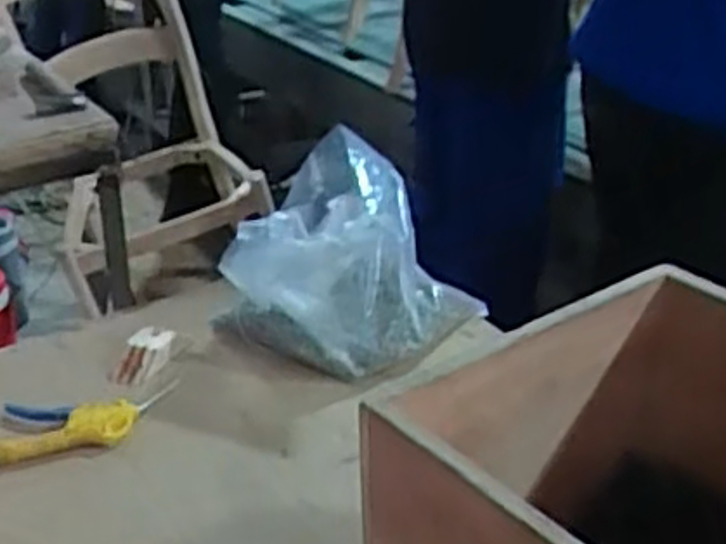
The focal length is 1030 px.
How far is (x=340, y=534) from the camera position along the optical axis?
794 mm

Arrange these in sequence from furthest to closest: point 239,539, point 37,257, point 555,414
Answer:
1. point 37,257
2. point 239,539
3. point 555,414

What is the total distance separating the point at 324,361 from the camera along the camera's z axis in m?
1.01

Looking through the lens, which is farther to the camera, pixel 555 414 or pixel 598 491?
pixel 598 491

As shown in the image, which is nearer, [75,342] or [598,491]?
[598,491]

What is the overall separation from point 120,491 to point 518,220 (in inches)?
38.88

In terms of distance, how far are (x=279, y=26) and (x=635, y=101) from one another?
5.008 feet

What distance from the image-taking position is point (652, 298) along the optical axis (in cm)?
68.5

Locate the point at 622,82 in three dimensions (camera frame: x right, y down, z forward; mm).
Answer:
(299, -218, 1194)

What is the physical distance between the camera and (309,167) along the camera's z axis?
1059 mm

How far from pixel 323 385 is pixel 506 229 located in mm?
825

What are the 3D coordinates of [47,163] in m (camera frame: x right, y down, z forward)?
(-0.515, -0.177, 1.680)

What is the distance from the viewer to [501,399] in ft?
2.04

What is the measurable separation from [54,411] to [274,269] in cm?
24.5

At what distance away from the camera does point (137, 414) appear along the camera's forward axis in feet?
3.12

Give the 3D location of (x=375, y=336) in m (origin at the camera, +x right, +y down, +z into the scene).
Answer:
(0.012, 0.063, 1.005)

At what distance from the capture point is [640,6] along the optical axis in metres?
1.11

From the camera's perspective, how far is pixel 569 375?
0.66m

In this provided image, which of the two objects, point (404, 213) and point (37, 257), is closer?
point (404, 213)

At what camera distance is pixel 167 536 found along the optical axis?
0.83 meters

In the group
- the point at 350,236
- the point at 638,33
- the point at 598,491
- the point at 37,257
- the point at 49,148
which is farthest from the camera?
the point at 37,257

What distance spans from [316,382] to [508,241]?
0.81 m

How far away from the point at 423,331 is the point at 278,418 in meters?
0.17
